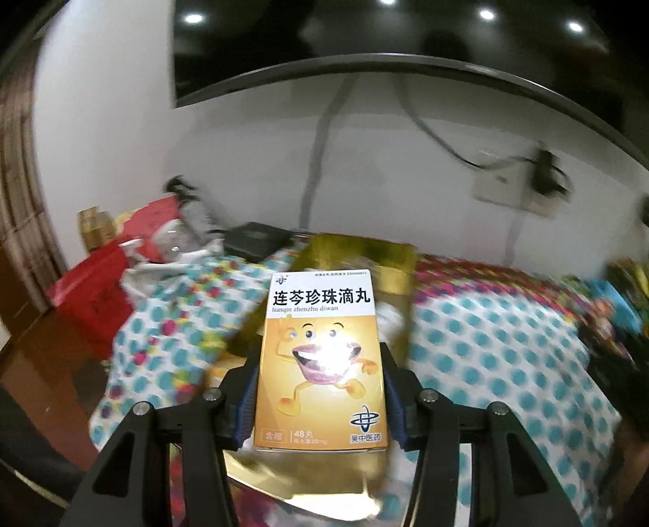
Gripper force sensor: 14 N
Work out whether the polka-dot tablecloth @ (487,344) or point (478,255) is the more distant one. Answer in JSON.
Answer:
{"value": "point (478,255)"}
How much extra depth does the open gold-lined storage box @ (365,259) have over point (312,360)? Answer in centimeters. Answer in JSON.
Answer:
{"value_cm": 27.6}
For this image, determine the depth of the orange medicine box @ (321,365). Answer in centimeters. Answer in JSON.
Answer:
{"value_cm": 9.9}
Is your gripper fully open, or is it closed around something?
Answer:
Closed around a box
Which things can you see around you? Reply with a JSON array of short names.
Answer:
["orange and white medicine box", "gold container", "polka-dot tablecloth", "wall-mounted screen", "black box", "red bag", "power cable", "wall socket", "curtain"]
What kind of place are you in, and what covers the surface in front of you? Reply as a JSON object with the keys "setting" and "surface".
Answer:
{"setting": "indoor room with a white wall", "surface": "cloth with a polka-dot pattern"}
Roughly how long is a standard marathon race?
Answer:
About 42.2 km
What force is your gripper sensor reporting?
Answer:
14 N
